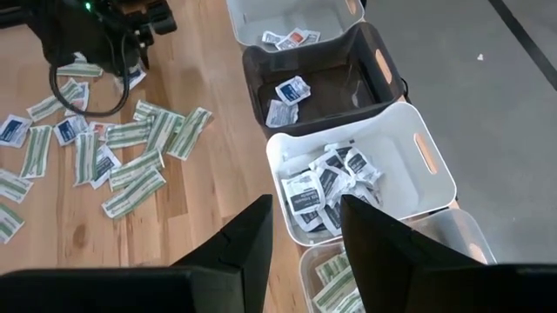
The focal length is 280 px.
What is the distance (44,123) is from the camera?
453mm

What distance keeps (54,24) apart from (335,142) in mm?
352

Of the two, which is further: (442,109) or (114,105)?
(442,109)

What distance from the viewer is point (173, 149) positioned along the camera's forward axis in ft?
1.401

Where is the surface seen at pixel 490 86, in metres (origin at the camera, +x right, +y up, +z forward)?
(1.048, 0.352, 1.413)

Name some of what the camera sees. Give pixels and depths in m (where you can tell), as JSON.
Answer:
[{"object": "white bin", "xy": [418, 149], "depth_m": 0.360}, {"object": "pale bin", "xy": [287, 10]}, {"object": "dark bin", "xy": [349, 78], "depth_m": 0.461}]

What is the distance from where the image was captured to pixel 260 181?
406 mm

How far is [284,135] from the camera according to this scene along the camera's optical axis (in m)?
0.347

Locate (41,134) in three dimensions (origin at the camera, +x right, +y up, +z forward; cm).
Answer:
(-38.9, 3.4, 44.5)

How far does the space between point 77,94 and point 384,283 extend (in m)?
0.564

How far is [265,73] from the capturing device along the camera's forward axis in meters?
0.448

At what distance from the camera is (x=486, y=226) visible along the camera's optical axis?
1164 millimetres

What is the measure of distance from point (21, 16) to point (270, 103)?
0.516 m

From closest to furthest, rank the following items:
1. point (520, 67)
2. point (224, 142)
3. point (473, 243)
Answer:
point (473, 243) → point (224, 142) → point (520, 67)

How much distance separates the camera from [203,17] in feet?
1.728

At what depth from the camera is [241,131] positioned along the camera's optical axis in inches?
17.15

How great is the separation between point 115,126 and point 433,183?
0.469 metres

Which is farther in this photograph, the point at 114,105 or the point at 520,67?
the point at 520,67
